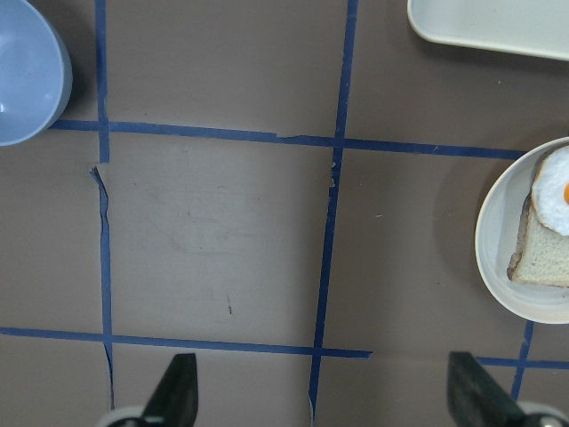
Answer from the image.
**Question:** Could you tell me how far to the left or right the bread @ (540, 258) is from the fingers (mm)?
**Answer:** 254 millimeters right

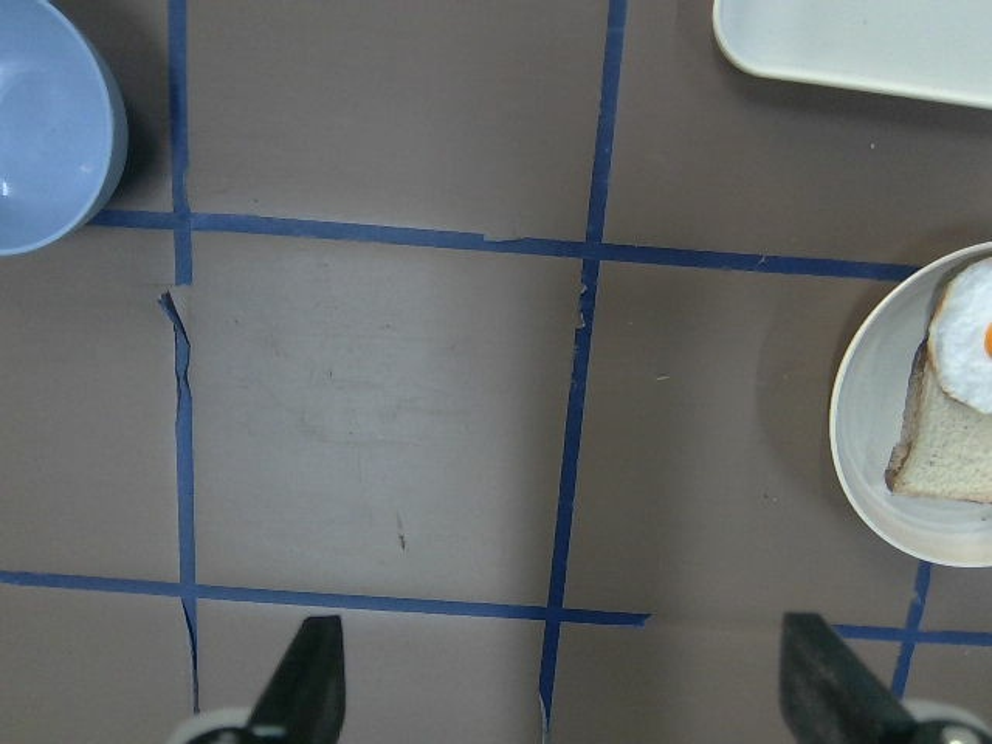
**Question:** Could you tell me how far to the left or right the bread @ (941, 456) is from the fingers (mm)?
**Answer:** 255 millimeters right

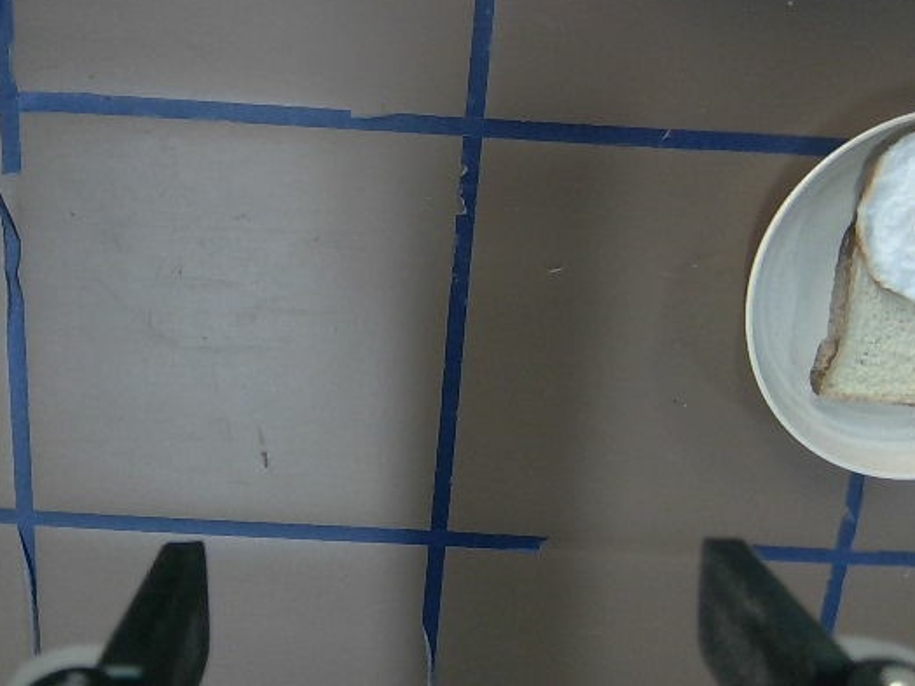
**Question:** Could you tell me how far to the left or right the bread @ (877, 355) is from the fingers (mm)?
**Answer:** 251 millimeters right

